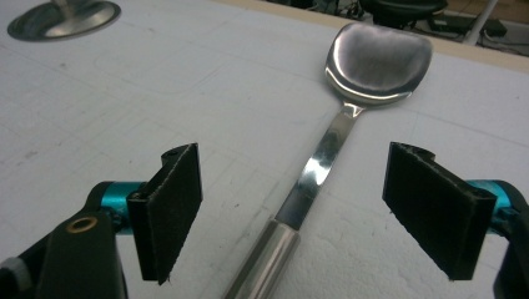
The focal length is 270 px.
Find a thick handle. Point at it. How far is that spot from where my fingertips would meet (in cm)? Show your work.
Where the fingertips would meet: pixel (285, 169), depth ≈ 11.2 cm
Thick handle: pixel (253, 283), depth ≈ 14.5 cm
Forward = object depth - fingertip depth = 14.5 - 11.2 = 3.3 cm
Right of the fingertips ≈ -1.4 cm
Down from the fingertips ≈ 6.3 cm
Distance = sqrt(forward^2 + right^2 + down^2) = sqrt(3.3^2 + (-1.4)^2 + 6.3^2) = 7.2 cm
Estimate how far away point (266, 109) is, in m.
0.248
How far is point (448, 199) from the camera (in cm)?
7.1
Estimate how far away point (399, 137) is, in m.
0.218
